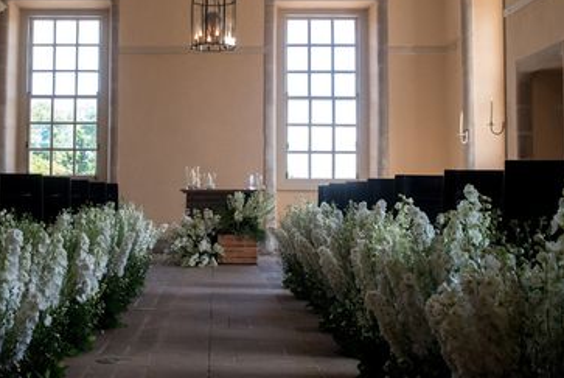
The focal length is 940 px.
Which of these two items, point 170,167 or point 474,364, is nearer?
point 474,364

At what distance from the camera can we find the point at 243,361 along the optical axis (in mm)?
5179

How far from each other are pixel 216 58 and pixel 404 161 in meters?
3.46

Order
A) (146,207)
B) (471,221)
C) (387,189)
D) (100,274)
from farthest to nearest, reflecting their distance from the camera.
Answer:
1. (146,207)
2. (387,189)
3. (100,274)
4. (471,221)

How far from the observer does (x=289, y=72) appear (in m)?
15.7

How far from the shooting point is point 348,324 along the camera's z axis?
5334mm

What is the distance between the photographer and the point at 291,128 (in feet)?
51.6

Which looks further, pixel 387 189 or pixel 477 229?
pixel 387 189

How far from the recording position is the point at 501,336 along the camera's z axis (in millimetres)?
2514

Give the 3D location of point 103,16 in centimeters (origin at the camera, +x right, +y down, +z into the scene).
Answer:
(-298, -288, 1541)

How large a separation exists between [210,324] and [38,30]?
33.7ft

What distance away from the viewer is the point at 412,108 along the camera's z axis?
1525 cm

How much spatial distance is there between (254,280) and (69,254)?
17.4 feet

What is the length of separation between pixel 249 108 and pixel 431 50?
3050 mm

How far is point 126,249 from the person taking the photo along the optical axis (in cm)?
691

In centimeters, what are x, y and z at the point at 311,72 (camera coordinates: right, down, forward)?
(49, -195, 1574)

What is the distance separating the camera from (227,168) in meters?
15.2

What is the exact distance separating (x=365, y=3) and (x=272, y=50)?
180 cm

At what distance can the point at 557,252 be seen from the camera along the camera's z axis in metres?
2.49

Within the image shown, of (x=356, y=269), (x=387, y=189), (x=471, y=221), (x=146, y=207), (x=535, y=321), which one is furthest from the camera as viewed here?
(x=146, y=207)

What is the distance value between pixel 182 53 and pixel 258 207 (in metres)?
3.95

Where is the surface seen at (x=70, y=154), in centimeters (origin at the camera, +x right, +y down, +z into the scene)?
(-353, -57, 1549)

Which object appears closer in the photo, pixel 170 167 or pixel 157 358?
pixel 157 358
